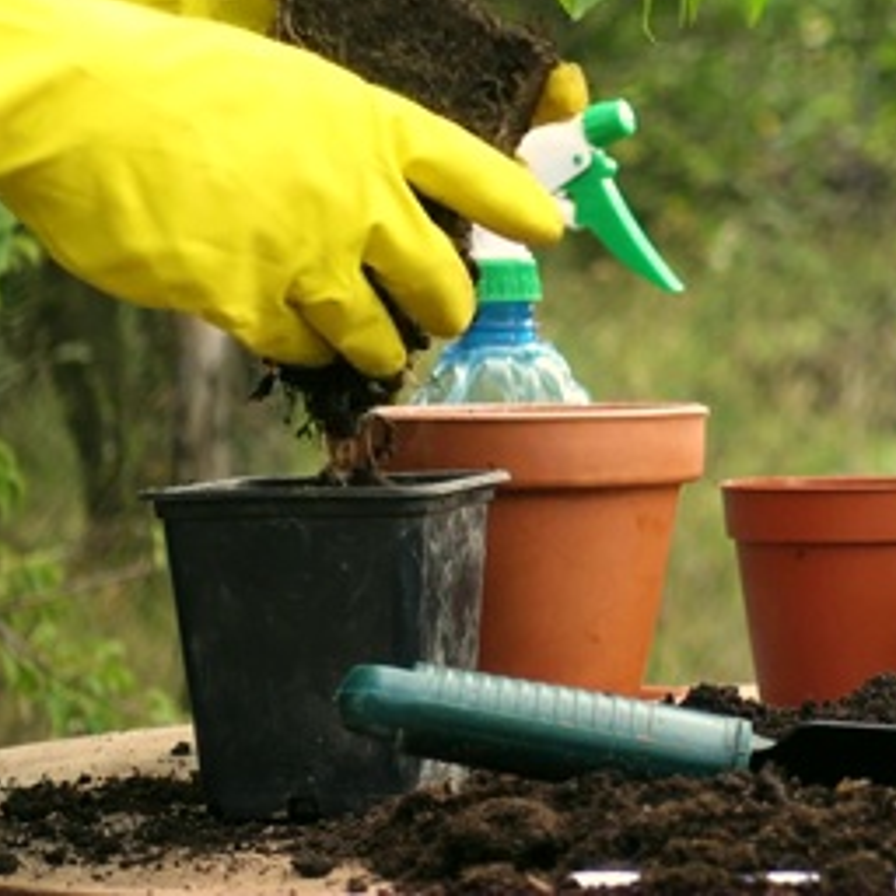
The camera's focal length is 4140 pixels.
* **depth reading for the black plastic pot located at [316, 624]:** 1.43 m
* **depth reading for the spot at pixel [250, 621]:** 1.43 m
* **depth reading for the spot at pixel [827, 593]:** 1.64 m
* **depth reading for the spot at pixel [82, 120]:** 1.44 m
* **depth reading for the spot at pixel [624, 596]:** 1.62 m
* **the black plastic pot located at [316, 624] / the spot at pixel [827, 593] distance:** 0.28 m
